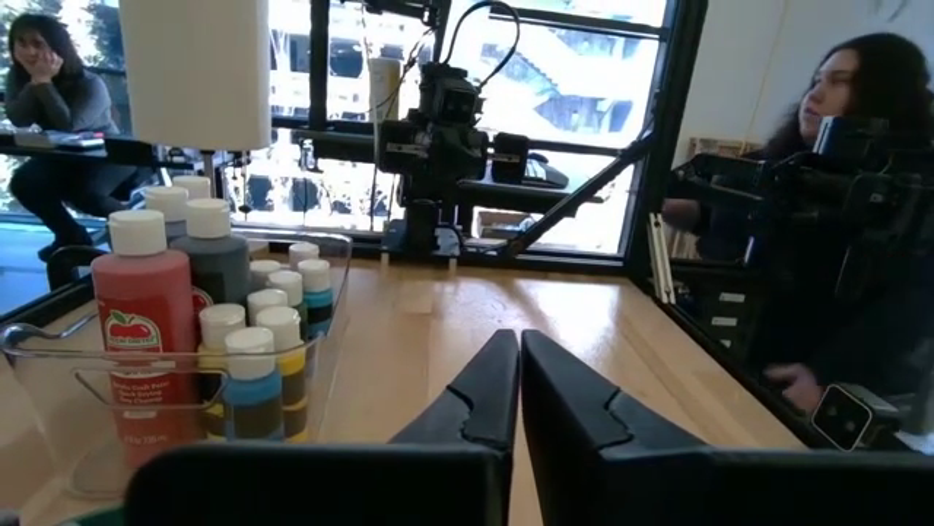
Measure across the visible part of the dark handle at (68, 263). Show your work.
Real size: about 6.4 cm
Edge pixels: (47, 278), (92, 248)
Apparent size = sqrt((92 - 47)^2 + (278 - 248)^2) = 54 px
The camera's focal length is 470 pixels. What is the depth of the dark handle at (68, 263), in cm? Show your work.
Distance = focal length * real size / apparent size = 470 * 6.4 / 54 = 55.7 cm
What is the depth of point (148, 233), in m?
0.277
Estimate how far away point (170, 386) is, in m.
0.284
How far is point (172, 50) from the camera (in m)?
0.522
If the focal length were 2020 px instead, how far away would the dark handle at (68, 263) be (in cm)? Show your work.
Distance = focal length * real size / apparent size = 2020 * 6.4 / 54 = 239.4 cm
